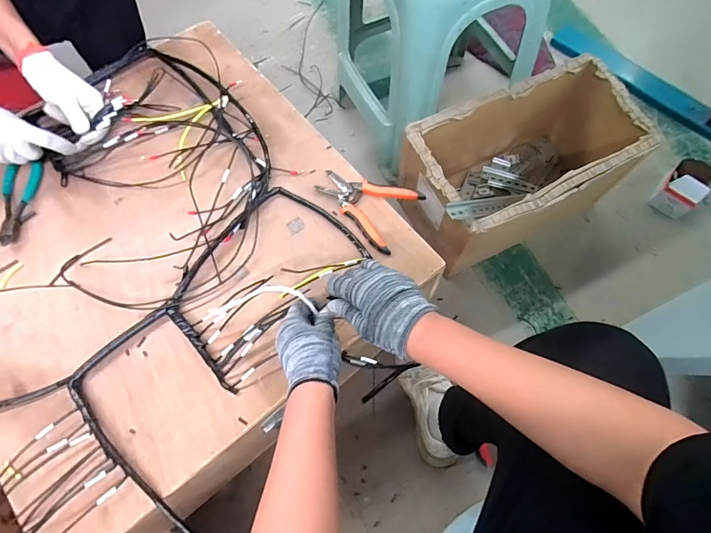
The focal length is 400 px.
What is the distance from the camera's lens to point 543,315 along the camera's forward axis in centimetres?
85.6

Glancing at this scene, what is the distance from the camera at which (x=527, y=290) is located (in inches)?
34.59

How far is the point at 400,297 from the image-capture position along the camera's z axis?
41.5 centimetres

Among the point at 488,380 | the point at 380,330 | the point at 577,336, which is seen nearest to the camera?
the point at 488,380

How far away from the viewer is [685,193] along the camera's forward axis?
87.1 centimetres

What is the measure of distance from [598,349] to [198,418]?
496mm

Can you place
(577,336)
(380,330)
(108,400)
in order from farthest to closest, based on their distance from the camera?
(108,400) > (577,336) > (380,330)

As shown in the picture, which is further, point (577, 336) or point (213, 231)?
point (213, 231)

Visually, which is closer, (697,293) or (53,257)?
(53,257)

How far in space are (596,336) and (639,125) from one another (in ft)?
1.791

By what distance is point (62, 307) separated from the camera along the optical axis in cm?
58.9

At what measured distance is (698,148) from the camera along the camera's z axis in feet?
3.258

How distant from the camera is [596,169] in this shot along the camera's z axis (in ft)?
2.284

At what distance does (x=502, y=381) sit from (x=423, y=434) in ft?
1.409

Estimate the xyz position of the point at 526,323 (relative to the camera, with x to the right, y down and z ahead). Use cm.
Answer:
(38.2, 12.9, 84.9)

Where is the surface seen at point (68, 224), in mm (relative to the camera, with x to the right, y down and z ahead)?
(-422, -61, 636)

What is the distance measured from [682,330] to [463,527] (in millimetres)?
1012

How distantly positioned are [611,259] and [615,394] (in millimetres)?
760

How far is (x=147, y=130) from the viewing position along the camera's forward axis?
2.163ft

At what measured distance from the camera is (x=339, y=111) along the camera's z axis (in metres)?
1.064

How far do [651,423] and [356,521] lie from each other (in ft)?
1.969

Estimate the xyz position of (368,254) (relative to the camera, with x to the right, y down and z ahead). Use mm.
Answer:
(23, -17, 589)

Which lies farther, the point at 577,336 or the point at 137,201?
the point at 137,201
